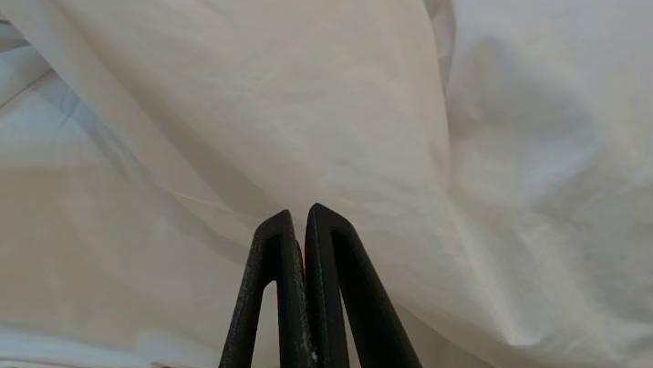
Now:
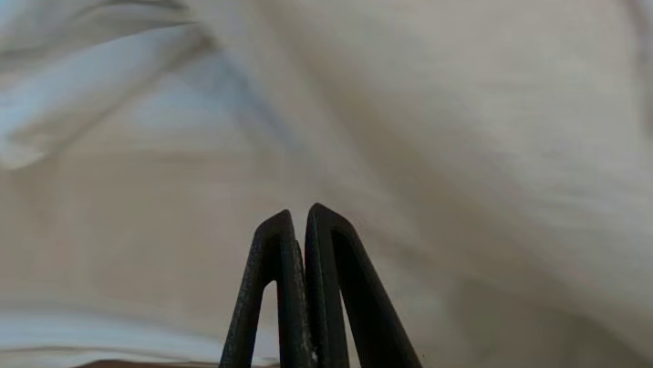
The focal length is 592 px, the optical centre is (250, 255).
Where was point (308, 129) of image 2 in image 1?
[138, 141]
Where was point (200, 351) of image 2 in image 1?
[89, 357]
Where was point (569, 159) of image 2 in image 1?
[355, 164]
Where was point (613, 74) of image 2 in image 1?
[405, 80]
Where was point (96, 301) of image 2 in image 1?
out of view
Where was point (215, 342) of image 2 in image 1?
[101, 349]
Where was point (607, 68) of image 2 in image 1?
[400, 75]
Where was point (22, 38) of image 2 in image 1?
out of view
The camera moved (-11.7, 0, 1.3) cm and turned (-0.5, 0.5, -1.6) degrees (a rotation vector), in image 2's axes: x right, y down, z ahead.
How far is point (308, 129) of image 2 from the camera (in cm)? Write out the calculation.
Same point in image 1: (138, 141)
Lens distortion: small
With the camera's turn undone = (138, 141) rotated by (0.5, -0.5, 1.6) degrees = (136, 132)
Parallax in x = 136 - 308 = -172 px
Pixels from centre = 136 - 250 = -114 px
Depth = (focal length * move right - pixels from centre * move ahead) / parallax = (592 * (-11.7) - (-114) * 1.3) / (-172) = (-6926.4 - (-148.2)) / (-172) = -6778.2 / (-172) = 39.4 cm
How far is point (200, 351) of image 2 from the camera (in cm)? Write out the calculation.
Same point in image 1: (89, 357)
Lens distortion: small
With the camera's turn undone = (89, 357) rotated by (0.5, -0.5, 1.6) degrees = (81, 347)
Parallax in x = 81 - 200 = -119 px
Pixels from centre = 81 - 250 = -169 px
Depth = (focal length * move right - pixels from centre * move ahead) / parallax = (592 * (-11.7) - (-169) * 1.3) / (-119) = (-6926.4 - (-219.7)) / (-119) = -6706.7 / (-119) = 56.4 cm
